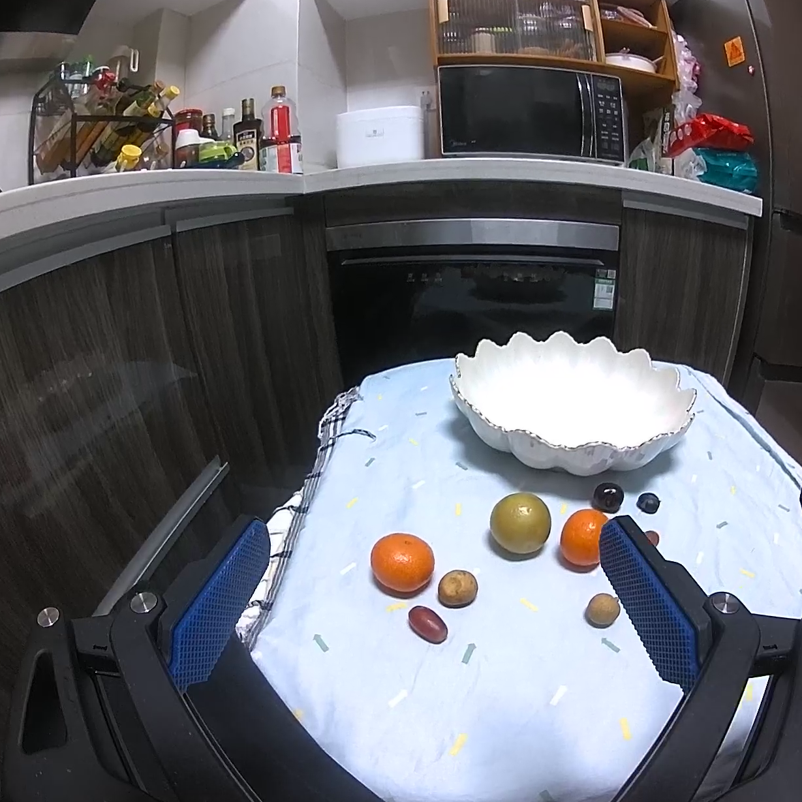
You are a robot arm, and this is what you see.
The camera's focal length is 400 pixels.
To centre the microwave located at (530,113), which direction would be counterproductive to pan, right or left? left
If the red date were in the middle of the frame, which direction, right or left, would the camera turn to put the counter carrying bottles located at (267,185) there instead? left
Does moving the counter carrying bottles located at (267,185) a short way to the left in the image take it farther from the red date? yes
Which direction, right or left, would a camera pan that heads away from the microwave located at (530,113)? left
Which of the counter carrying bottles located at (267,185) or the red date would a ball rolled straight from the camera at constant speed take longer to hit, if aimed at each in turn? the counter carrying bottles
